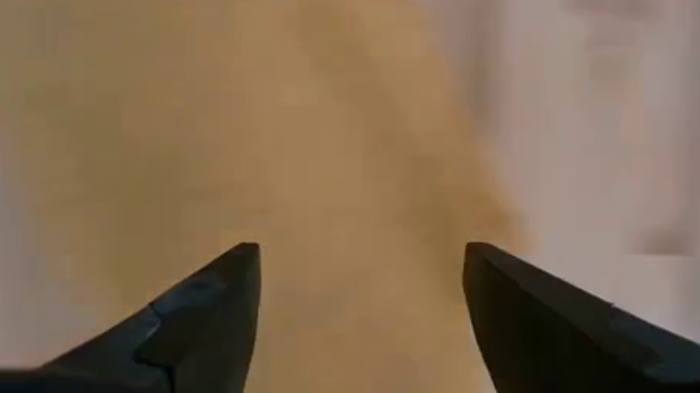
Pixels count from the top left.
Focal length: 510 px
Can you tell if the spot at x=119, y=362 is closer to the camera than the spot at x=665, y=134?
Yes.
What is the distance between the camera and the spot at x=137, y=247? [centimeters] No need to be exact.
Around 18 cm.
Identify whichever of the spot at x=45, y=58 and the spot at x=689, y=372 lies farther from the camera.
The spot at x=45, y=58.
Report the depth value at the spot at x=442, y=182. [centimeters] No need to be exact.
Around 21 cm.
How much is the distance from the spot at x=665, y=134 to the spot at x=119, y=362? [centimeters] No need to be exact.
Around 25 cm.
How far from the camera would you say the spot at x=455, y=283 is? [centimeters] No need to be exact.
Around 21 cm.
